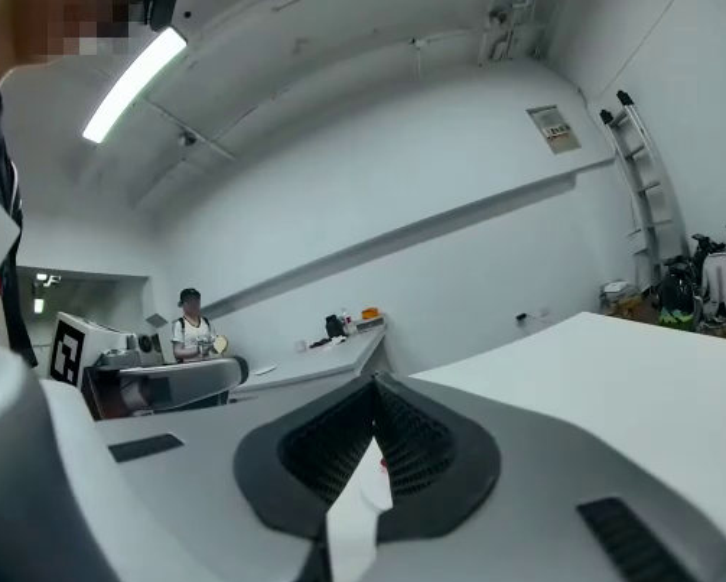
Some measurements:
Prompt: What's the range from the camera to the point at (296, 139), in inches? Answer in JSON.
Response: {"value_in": 78.0}

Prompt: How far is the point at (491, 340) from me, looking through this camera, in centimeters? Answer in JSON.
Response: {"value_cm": 177.1}

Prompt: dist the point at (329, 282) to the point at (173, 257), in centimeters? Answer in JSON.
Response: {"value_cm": 233.7}

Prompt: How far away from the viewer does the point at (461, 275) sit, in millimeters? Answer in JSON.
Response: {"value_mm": 1806}

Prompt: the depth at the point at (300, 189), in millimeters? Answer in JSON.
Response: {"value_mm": 1987}

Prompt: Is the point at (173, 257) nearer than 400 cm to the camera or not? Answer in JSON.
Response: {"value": true}

